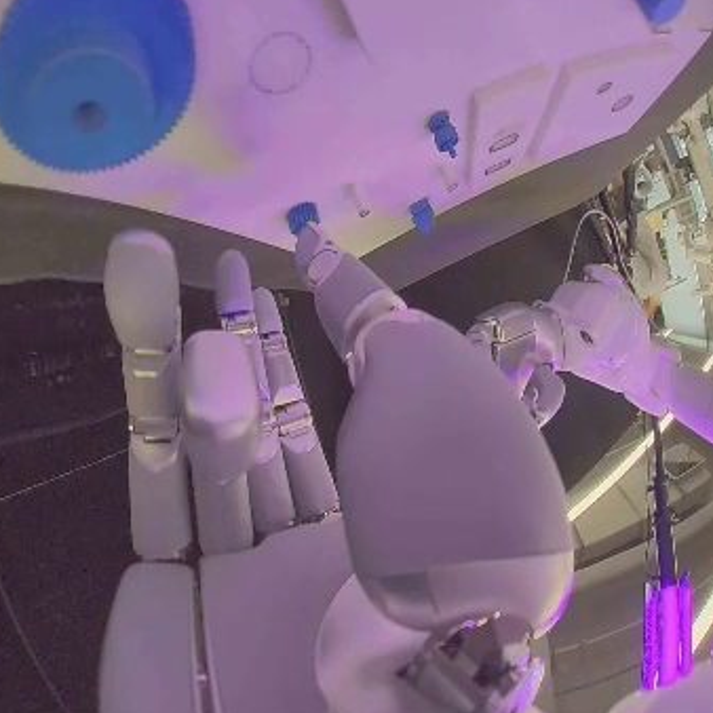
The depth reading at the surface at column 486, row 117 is 14 cm.
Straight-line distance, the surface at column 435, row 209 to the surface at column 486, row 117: 14 cm.
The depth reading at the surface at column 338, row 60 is 9 cm.
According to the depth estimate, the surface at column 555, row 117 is 15 cm from the camera.
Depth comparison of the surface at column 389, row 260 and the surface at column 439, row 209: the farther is the surface at column 389, row 260.
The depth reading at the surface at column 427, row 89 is 11 cm.
